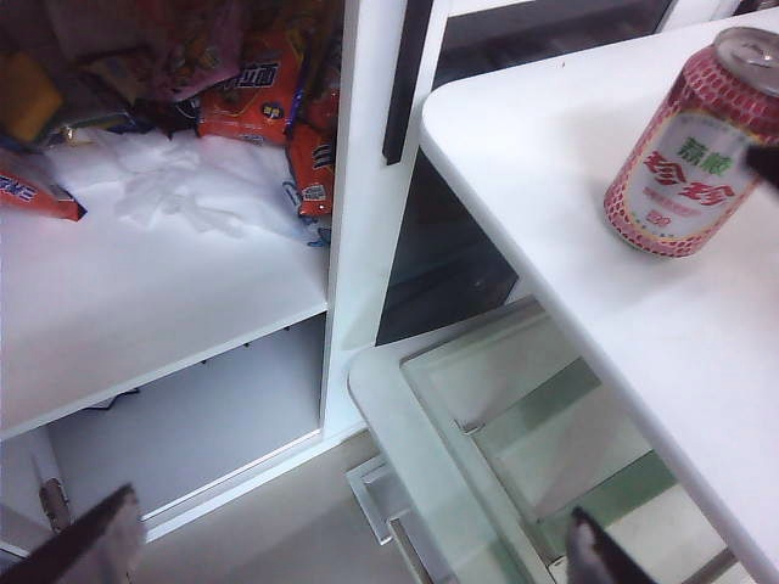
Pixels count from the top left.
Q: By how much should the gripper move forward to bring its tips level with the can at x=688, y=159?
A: 21.7 cm
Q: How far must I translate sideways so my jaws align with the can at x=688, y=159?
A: 15.4 cm right
